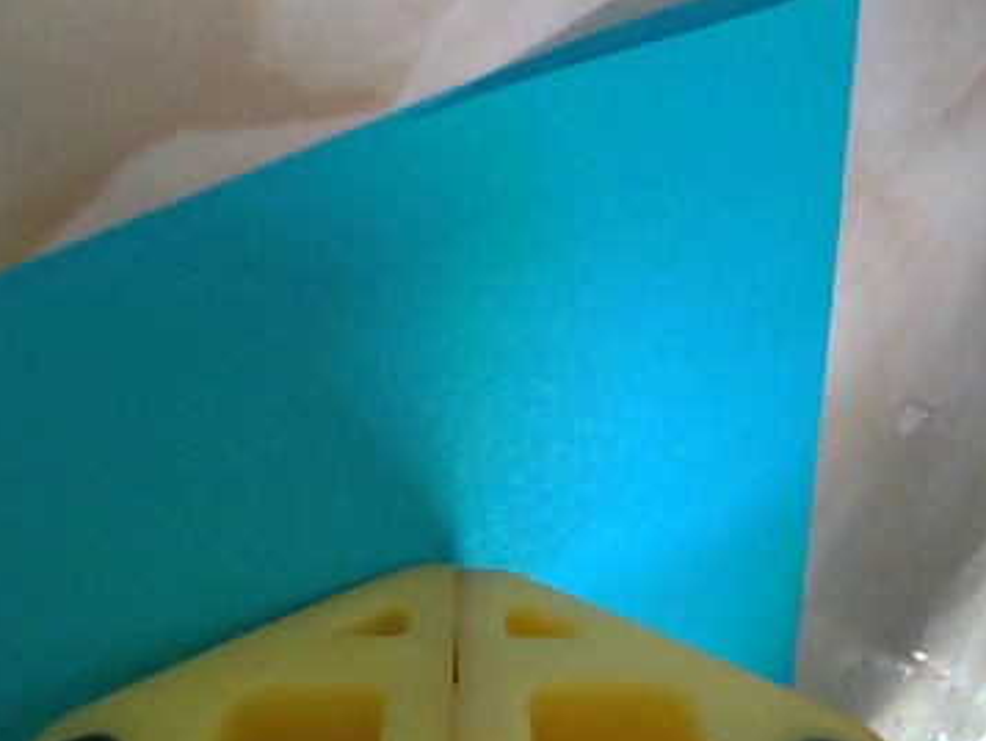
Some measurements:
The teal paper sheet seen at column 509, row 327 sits 28mm from the gripper's fingertips.
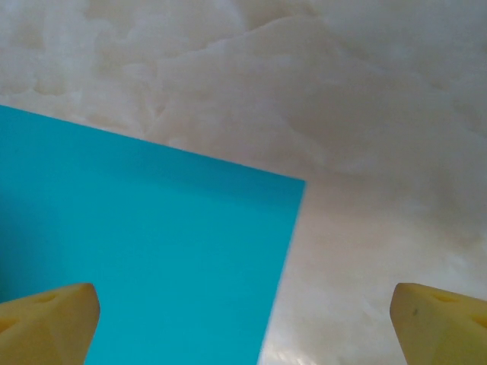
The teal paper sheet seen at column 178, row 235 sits 74mm from the gripper's fingertips.
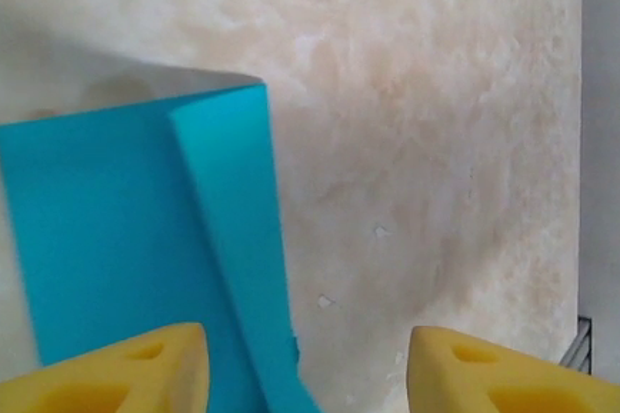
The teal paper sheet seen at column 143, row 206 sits 87mm from the gripper's fingertips.
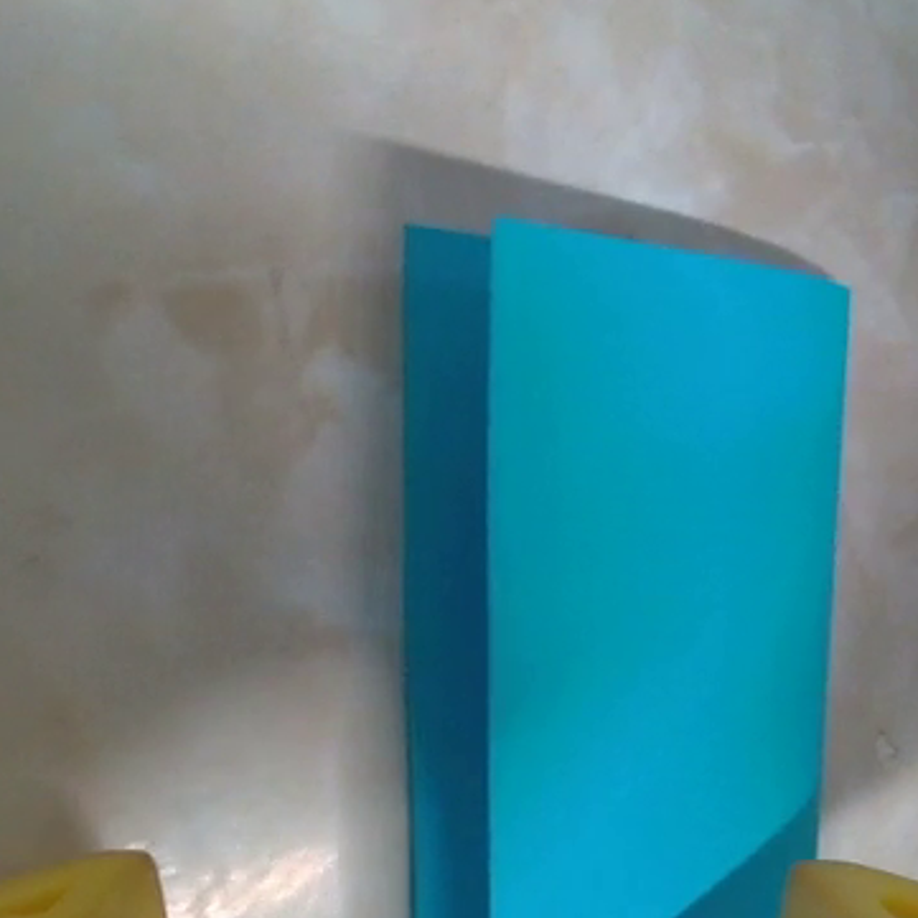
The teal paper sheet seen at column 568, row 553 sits 42mm from the gripper's fingertips.
